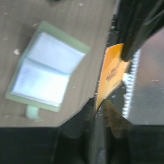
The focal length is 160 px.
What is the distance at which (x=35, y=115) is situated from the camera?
1.051 feet

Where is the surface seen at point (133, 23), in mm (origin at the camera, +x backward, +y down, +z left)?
(-117, -44, -39)

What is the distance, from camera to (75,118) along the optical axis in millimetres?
96

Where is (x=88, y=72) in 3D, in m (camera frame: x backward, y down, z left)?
(-0.389, -0.023, -0.017)

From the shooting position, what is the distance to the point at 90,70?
0.39 meters

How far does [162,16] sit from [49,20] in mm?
256

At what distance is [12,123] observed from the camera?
0.30m

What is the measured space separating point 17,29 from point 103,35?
0.21 m

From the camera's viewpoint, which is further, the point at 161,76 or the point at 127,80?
the point at 161,76

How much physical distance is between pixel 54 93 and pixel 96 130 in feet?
0.49

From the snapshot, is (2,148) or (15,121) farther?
(15,121)

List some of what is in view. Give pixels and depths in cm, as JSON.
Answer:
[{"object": "card", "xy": [112, 74], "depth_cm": 14.4}]

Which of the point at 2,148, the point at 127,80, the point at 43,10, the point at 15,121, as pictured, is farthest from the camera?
the point at 127,80

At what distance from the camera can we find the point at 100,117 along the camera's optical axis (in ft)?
1.34

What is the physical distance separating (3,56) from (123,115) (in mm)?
324

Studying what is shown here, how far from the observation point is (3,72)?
0.974 ft

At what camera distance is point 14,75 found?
305 millimetres

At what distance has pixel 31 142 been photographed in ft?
0.11
